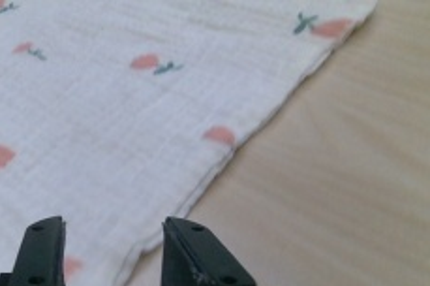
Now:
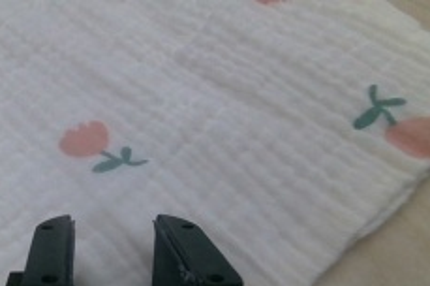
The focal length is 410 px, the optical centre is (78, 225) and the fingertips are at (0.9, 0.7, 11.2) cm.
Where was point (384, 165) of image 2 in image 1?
[310, 46]
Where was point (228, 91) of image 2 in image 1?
[221, 30]
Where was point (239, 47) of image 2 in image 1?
[223, 9]
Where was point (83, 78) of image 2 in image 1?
[134, 36]
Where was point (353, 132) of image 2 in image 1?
[292, 35]
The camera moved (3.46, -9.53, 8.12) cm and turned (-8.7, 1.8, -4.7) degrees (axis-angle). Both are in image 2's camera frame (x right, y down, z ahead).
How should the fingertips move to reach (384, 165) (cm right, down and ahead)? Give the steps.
In image 1: (310, 46)
Lens distortion: small
Corrected for the turn = (310, 46) rotated by (8.7, -1.8, 4.7) degrees = (328, -9)
Shift in y = -9 − 165 = -174 px
Pixels from centre = -9 − 225 = -234 px
Depth = (focal length × move down − pixels from centre × move ahead) / shift = (410 × (-9.53) − (-234) × 8.12) / (-174) = (-3907.3 − (-1900.08)) / (-174) = -2007.22 / (-174) = 11.5 cm
Right of the camera = (x − centre x) × depth / focal length = (384 − 78) × 11.5 / 410 = 8.6 cm
Down from the camera = (y − centre y) × depth / focal length = (165 − 225) × 11.5 / 410 = -1.7 cm
Offset = (right, down, depth) − fingertips = (8.6, -1.7, 11.5) − (0.9, 0.7, 11.2) = (7.7, -2.4, 0.3) cm
If I closed now, would that point be between the fingertips? no
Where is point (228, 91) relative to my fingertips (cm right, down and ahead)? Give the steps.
In image 1: (221, 30)
Lens distortion: small
Corrected for the turn = (221, 30) rotated by (8.7, -1.8, 4.7) degrees = (238, -37)
Shift in y = -37 − 91 = -128 px
Pixels from centre = -37 − 225 = -262 px
Depth = (focal length × move down − pixels from centre × move ahead) / shift = (410 × (-9.53) − (-262) × 8.12) / (-128) = (-3907.3 − (-2127.44)) / (-128) = -1779.86 / (-128) = 13.9 cm
Right of the camera = (x − centre x) × depth / focal length = (228 − 78) × 13.9 / 410 = 5.1 cm
Down from the camera = (y − centre y) × depth / focal length = (91 − 225) × 13.9 / 410 = -4.5 cm
Offset = (right, down, depth) − fingertips = (5.1, -4.5, 13.9) − (0.9, 0.7, 11.2) = (4.2, -5.2, 2.7) cm
If I closed now, would that point be between the fingertips? no
